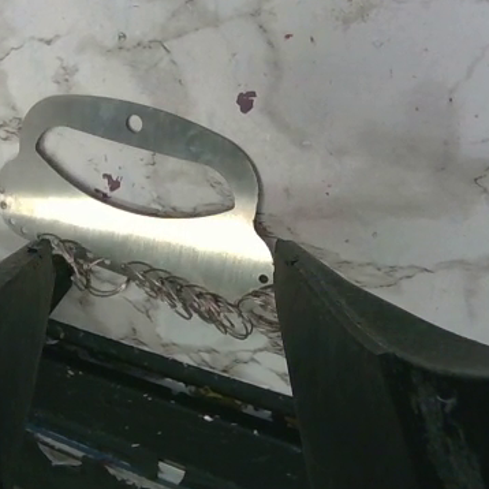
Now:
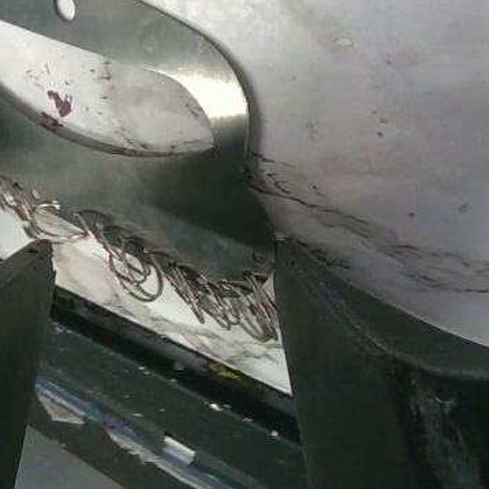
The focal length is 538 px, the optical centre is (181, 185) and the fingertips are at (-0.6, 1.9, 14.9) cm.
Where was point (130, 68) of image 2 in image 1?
[170, 158]
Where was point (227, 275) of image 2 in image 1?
[241, 295]
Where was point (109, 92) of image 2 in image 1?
[152, 173]
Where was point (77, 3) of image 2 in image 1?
[144, 122]
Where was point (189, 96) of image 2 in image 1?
[211, 175]
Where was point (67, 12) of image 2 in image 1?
[135, 127]
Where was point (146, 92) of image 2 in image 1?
[179, 173]
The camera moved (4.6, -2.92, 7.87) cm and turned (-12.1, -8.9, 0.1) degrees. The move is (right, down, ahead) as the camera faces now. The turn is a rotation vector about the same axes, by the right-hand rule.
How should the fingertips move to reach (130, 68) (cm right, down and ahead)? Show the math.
In image 1: (170, 158)
Lens distortion: small
Corrected for the turn = (170, 158) rotated by (12.1, 8.9, -0.1) degrees = (255, 40)
Parallax in x = 255 - 130 = 125 px
Pixels from centre = 255 - 181 = 74 px
Depth = (focal length · move right - pixels from centre · move ahead) / parallax = (538 · 4.6 - 74 · 7.87) / 125 = (2474.8 - 582.38) / 125 = 1892.42 / 125 = 15.1 cm
Right of the camera = (x - centre x) · depth / focal length = (130 - 181) · 15.1 / 538 = -1.4 cm
Down from the camera = (y - centre y) · depth / focal length = (68 - 185) · 15.1 / 538 = -3.3 cm
Offset = (right, down, depth) - fingertips = (-1.4, -3.3, 15.1) - (-0.6, 1.9, 14.9) = (-0.8, -5.2, 0.2) cm
If I closed now, would that point be between the fingertips? no
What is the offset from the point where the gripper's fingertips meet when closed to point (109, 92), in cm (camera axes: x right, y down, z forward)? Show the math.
In image 1: (152, 173)
Lens distortion: small
Corrected for the turn = (152, 173) rotated by (12.1, 8.9, -0.1) degrees = (236, 57)
Parallax in x = 236 - 109 = 127 px
Pixels from centre = 236 - 181 = 55 px
Depth = (focal length · move right - pixels from centre · move ahead) / parallax = (538 · 4.6 - 55 · 7.87) / 127 = (2474.8 - 432.85) / 127 = 2041.95 / 127 = 16.1 cm
Right of the camera = (x - centre x) · depth / focal length = (109 - 181) · 16.1 / 538 = -2.2 cm
Down from the camera = (y - centre y) · depth / focal length = (92 - 185) · 16.1 / 538 = -2.8 cm
Offset = (right, down, depth) - fingertips = (-2.2, -2.8, 16.1) - (-0.6, 1.9, 14.9) = (-1.6, -4.7, 1.2) cm
If I closed now, would that point be between the fingertips? no
